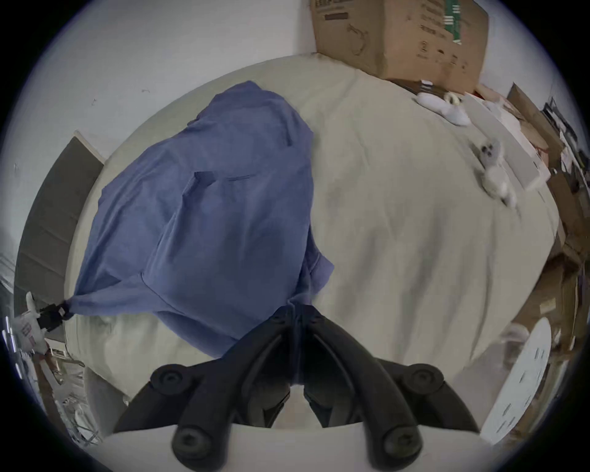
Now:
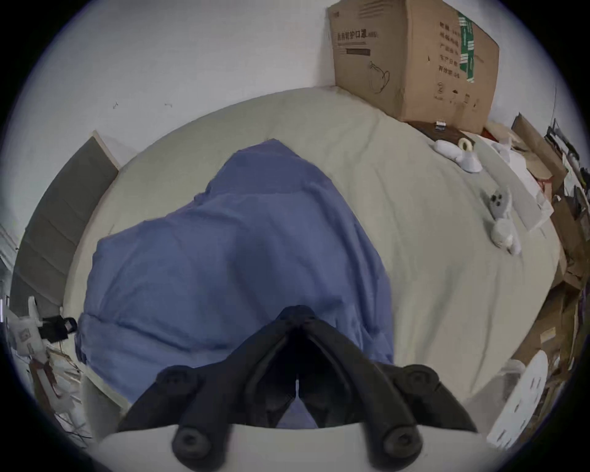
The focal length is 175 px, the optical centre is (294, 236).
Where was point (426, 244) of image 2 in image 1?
[407, 184]
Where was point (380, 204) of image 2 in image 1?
[353, 147]
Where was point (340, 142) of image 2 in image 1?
[315, 97]
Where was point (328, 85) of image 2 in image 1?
[310, 53]
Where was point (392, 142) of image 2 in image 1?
[371, 95]
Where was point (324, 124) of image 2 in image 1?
[300, 84]
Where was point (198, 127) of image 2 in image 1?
[179, 105]
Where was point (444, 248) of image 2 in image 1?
[428, 190]
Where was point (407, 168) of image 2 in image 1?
[385, 117]
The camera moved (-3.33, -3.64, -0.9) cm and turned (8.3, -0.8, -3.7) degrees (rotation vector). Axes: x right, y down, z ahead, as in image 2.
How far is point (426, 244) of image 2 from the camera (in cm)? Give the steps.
Same point in image 1: (407, 184)
Lens distortion: too large to triangulate
Depth by eye ≈ 18.5 cm
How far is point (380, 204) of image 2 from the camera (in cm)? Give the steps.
Same point in image 1: (353, 147)
Lens distortion: too large to triangulate
Depth by eye ≈ 22.7 cm
